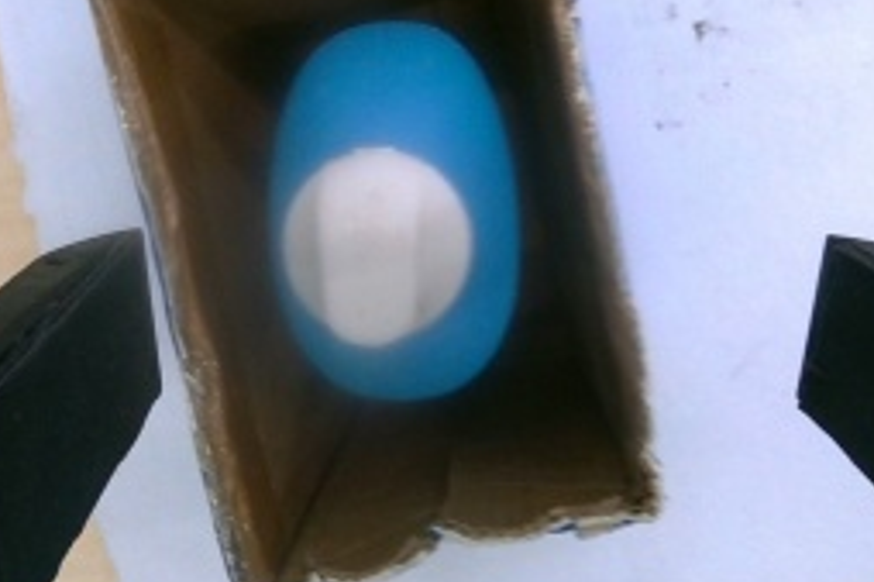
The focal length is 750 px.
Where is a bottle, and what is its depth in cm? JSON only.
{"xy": [397, 229], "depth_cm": 12.2}
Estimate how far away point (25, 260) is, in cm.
35.8
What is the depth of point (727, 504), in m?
0.315
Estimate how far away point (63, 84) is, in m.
0.341
